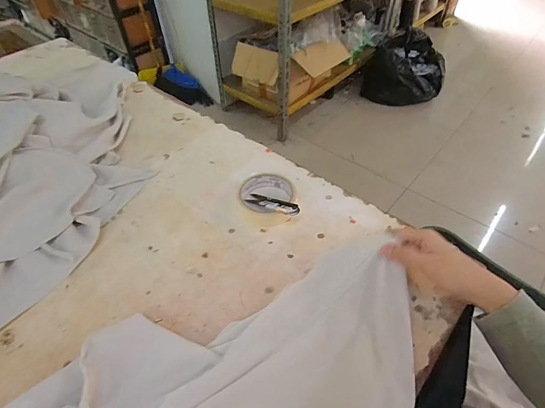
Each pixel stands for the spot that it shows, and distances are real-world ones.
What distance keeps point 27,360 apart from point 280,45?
4.579 feet

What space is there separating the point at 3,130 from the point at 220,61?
1377 mm

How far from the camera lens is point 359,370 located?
33.6 centimetres

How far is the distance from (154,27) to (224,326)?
1920 mm

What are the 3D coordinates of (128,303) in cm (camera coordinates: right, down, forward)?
(-18.2, 12.5, 42.5)

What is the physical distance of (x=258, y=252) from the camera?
0.46 m

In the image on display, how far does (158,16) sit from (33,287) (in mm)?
1802

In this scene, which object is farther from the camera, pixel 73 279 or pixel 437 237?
pixel 73 279

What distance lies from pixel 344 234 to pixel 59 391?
0.37 m

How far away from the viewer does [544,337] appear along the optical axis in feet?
1.02

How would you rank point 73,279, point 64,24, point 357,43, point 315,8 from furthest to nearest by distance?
1. point 64,24
2. point 357,43
3. point 315,8
4. point 73,279

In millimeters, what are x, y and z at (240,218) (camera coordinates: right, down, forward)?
(-47, 22, 497)

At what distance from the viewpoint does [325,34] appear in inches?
62.36

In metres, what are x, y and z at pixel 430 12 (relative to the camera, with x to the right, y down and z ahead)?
(1.091, -1.327, 2.328)

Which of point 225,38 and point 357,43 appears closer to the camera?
point 225,38

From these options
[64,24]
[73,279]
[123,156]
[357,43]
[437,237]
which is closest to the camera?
[437,237]

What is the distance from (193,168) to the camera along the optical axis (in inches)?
22.84

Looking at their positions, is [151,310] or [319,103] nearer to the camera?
[151,310]

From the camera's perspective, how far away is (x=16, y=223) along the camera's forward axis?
468mm

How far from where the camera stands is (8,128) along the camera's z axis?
0.51 metres

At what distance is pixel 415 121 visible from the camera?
1.89 metres

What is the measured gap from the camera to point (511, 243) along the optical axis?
1.39 metres

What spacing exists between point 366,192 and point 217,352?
136.1 cm
